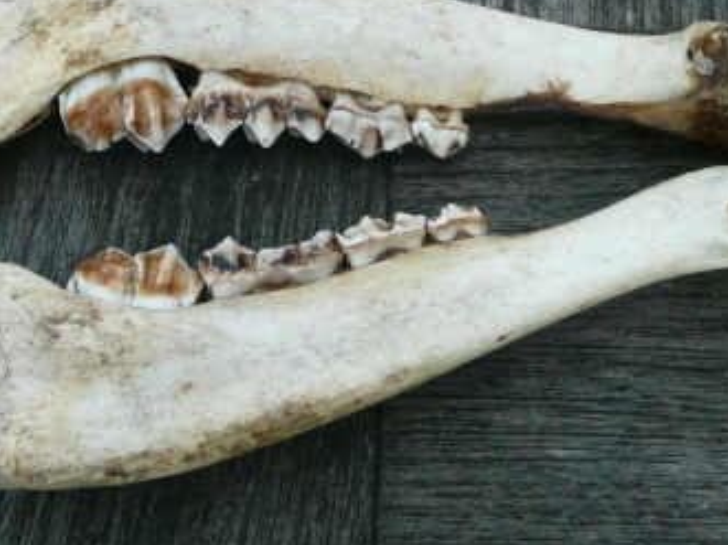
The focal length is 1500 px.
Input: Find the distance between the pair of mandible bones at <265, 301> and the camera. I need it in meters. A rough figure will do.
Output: 0.18 m
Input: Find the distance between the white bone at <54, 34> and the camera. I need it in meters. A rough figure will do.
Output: 0.19 m
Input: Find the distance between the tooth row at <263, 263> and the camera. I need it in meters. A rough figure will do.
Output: 0.19 m
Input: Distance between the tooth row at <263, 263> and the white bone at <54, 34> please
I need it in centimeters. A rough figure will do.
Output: 4 cm
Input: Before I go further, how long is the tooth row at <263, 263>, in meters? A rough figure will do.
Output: 0.05 m
